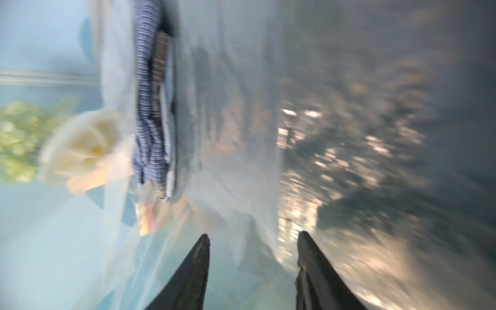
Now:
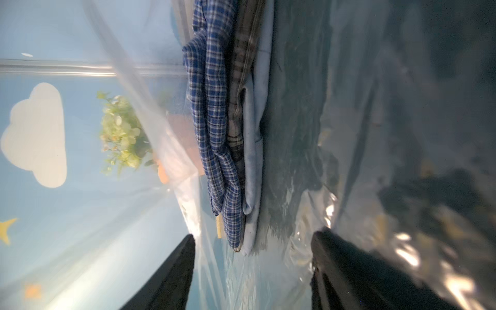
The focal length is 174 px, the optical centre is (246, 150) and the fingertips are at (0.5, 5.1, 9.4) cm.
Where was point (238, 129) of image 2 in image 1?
[158, 107]
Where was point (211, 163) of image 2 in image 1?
[142, 126]
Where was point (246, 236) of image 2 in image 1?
[168, 181]
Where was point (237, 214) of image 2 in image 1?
[160, 161]
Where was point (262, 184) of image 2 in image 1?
[176, 143]
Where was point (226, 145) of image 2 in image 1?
[151, 116]
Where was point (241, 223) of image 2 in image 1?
[163, 168]
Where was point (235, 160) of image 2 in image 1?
[157, 125]
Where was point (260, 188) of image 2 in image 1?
[174, 145]
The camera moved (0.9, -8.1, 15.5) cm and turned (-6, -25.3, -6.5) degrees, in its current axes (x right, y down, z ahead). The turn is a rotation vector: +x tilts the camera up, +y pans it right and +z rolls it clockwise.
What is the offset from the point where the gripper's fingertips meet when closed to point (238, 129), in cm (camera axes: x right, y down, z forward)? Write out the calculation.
In image 1: (158, 107)
Lens distortion: small, but non-square pixels can throw off triangulation
Estimated depth ≈ 14.5 cm
Right of the camera ≈ -0.7 cm
Down from the camera ≈ -1.6 cm
Offset = (right, down, depth) − fingertips = (-0.7, -1.6, 14.5) − (0.5, 5.1, 9.4) = (-1.2, -6.7, 5.1) cm
Would closing now pinch that exact spot? no
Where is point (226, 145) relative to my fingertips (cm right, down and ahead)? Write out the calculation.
In image 1: (151, 116)
Lens distortion: small, but non-square pixels can throw off triangulation
Estimated depth ≈ 14.7 cm
Right of the camera = (x − centre x) × depth ÷ focal length = (226 − 246) × 14.7 ÷ 174 = -1.7 cm
Down from the camera = (y − centre y) × depth ÷ focal length = (145 − 150) × 14.7 ÷ 174 = -0.4 cm
Offset = (right, down, depth) − fingertips = (-1.7, -0.4, 14.7) − (0.5, 5.1, 9.4) = (-2.2, -5.5, 5.3) cm
Would closing now pinch that exact spot? no
